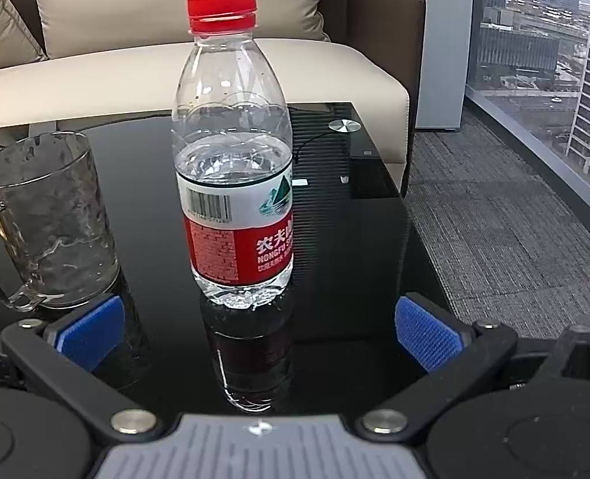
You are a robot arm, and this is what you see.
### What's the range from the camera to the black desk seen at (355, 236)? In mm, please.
The depth is 352 mm.

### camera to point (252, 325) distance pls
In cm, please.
Maybe 27.6 cm.

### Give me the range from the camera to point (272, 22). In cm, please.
115.0 cm or so.

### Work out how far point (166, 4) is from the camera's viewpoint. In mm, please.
Depth: 1075 mm.

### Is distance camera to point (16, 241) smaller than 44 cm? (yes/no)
Yes.

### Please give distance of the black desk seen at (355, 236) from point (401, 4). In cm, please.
They're about 66.8 cm apart.

